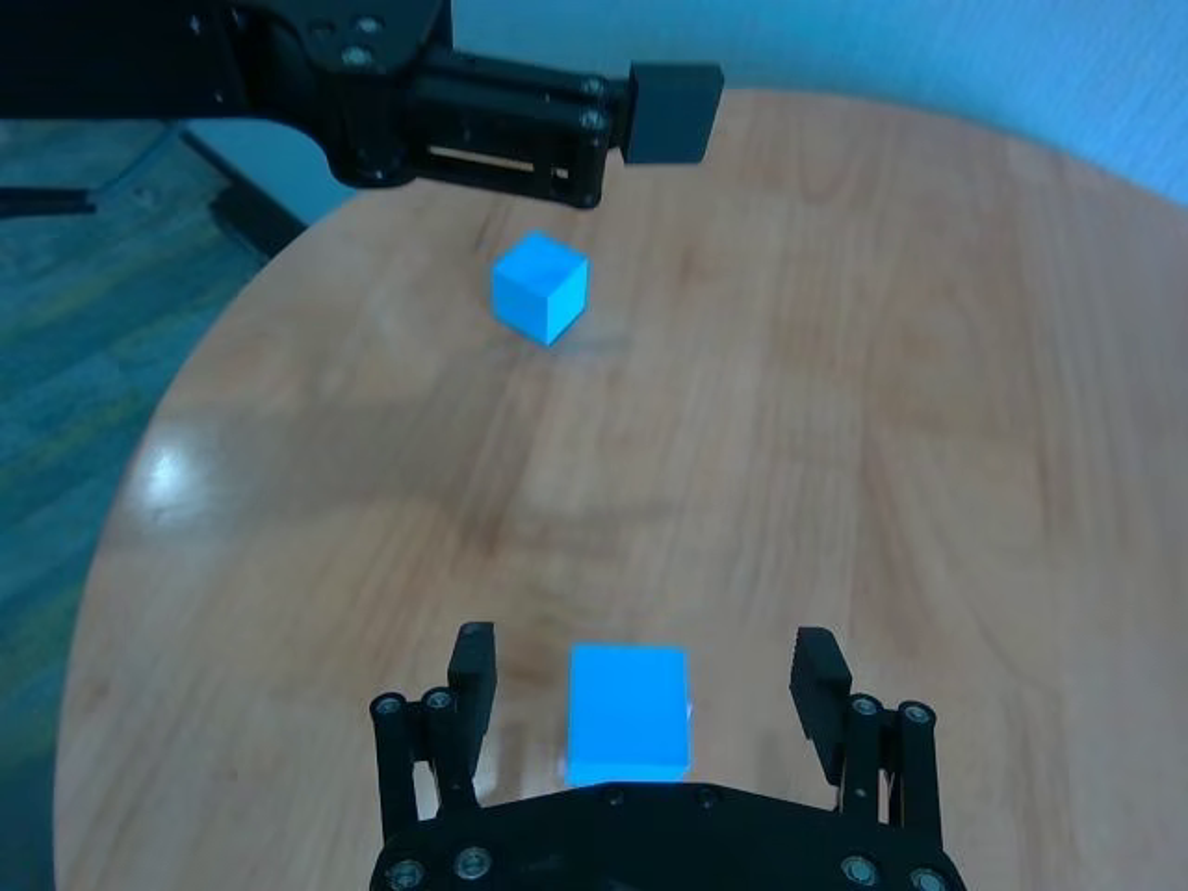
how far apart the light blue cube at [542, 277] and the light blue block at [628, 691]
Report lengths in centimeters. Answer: 17.3
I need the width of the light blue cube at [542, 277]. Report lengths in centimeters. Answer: 4.3
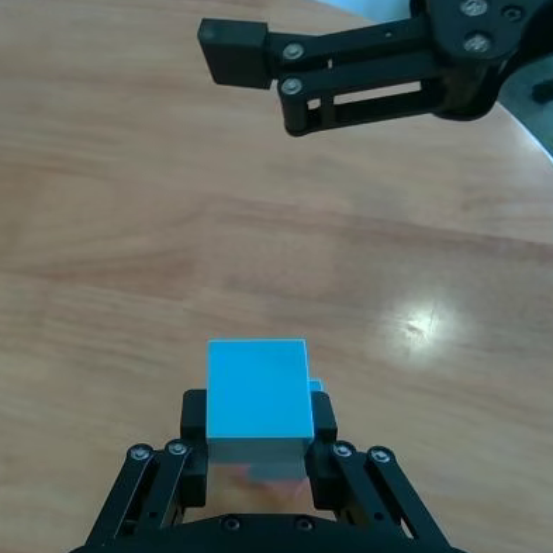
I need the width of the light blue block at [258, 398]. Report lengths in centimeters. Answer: 2.9
